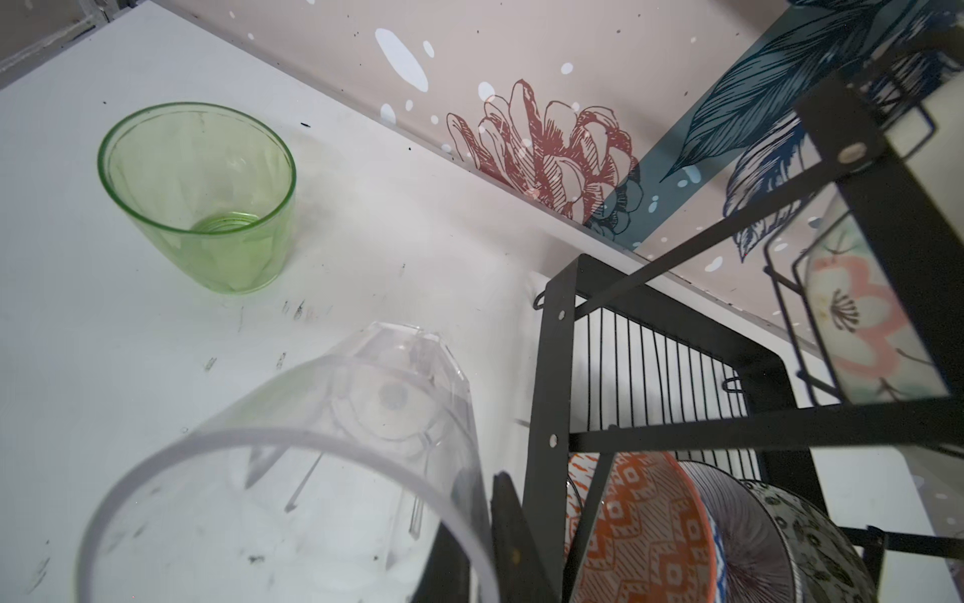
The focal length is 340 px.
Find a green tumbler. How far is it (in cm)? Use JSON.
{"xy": [196, 168], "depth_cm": 21.5}
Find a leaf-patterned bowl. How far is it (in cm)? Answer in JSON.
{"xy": [838, 581], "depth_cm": 24.5}
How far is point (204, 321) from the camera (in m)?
0.23
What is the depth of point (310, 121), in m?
0.33
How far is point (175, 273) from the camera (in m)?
0.23
